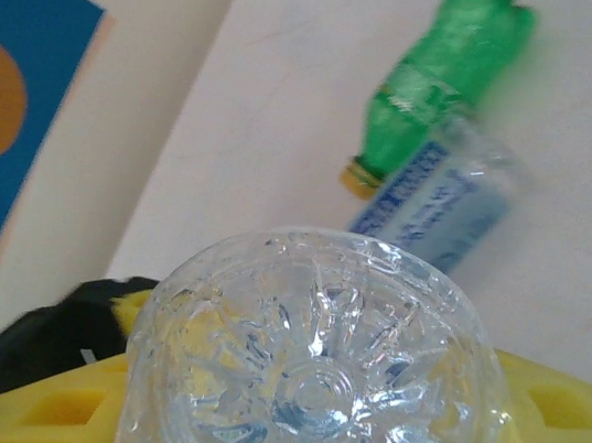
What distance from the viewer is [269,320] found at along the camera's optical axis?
0.258 feet

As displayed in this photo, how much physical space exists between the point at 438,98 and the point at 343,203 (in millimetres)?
120

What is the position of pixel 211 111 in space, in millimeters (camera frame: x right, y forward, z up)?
(-109, 558, 142)

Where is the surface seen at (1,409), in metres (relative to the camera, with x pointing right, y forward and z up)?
(-0.044, 0.066, -0.028)

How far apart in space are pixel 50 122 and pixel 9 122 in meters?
0.046

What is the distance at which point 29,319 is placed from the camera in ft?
0.583

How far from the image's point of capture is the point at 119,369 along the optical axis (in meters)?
0.080

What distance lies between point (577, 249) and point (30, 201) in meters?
0.620

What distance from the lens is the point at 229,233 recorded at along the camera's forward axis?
1.475ft

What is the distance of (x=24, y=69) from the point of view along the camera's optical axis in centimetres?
54.1

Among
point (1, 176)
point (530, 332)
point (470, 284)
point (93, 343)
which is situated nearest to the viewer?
point (93, 343)

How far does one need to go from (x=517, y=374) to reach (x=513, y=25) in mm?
256

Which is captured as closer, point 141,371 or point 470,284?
point 141,371

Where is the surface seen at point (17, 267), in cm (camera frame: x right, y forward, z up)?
(-38.2, 59.5, -6.3)

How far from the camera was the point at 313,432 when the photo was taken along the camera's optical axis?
0.219ft

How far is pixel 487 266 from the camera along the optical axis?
262 millimetres

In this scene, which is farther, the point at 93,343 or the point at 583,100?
the point at 583,100

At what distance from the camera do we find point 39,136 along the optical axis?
56.9 centimetres

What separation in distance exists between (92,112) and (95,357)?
19.74 inches

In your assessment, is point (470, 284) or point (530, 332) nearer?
point (530, 332)

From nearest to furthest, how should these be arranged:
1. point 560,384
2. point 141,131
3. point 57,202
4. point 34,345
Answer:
point 560,384 < point 34,345 < point 57,202 < point 141,131

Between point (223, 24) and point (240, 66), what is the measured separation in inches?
4.70

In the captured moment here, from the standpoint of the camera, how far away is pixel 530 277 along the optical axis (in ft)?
0.800
